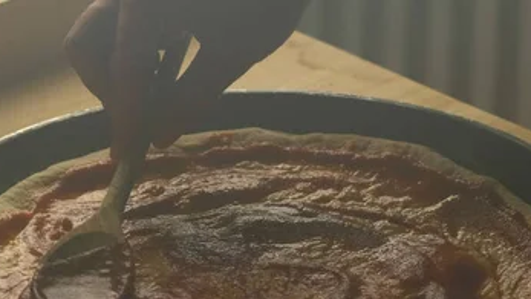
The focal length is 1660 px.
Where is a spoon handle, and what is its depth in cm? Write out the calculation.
Pixel: (140, 152)
Endpoints: (106, 226), (185, 36)
Apparent size = sqrt((185 - 106)^2 + (226 - 36)^2) = 206 px
Physical size: about 11.1 cm
Distance from the camera = focal length * physical size / apparent size = 1660 * 11.1 / 206 = 89.4 cm
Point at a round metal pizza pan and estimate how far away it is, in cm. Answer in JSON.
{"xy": [277, 117], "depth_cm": 101.7}
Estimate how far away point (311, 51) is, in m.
1.12
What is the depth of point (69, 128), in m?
0.98
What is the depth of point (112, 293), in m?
0.84
